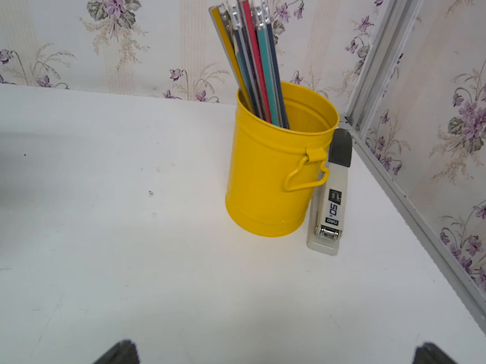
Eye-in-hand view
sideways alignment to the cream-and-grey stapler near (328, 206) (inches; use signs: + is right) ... 2
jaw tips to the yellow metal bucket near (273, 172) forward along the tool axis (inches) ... 7
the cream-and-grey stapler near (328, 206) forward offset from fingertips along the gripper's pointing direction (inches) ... 8
